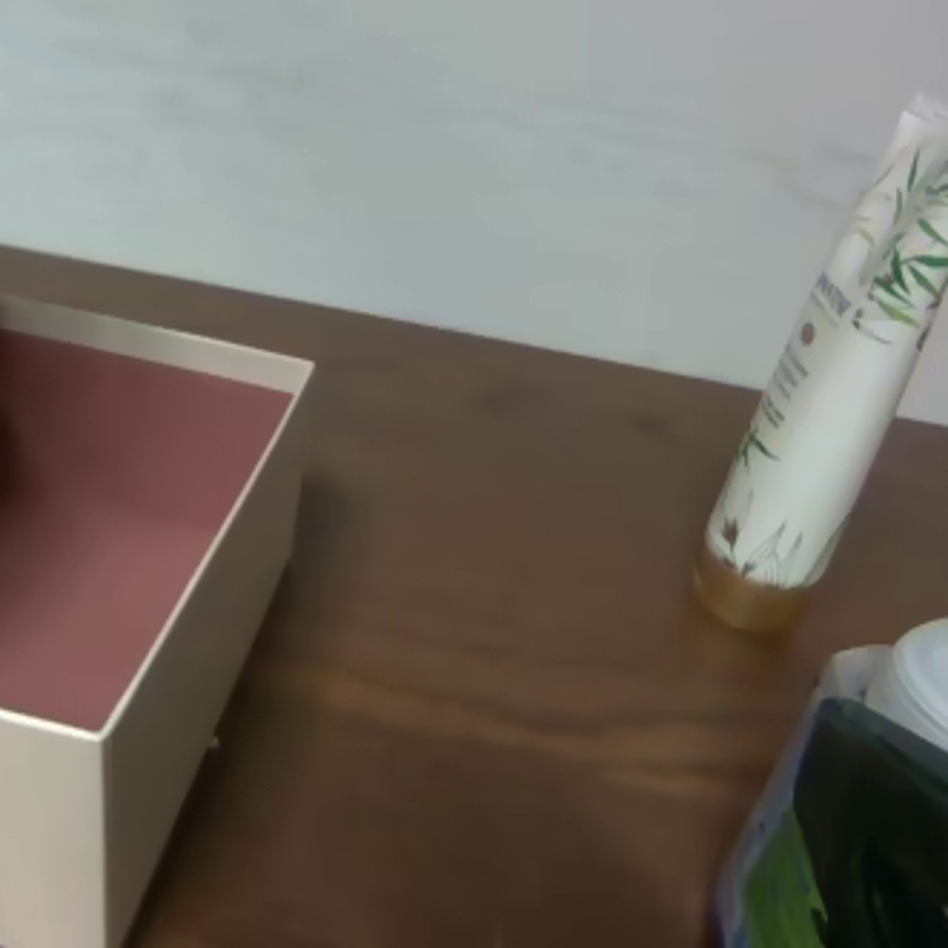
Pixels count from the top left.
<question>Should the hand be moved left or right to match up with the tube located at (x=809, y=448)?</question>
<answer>right</answer>
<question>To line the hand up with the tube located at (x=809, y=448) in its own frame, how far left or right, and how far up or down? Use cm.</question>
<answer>right 16.9, down 7.4</answer>
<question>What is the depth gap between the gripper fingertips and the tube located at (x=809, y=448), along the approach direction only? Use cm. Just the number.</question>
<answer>23.2</answer>
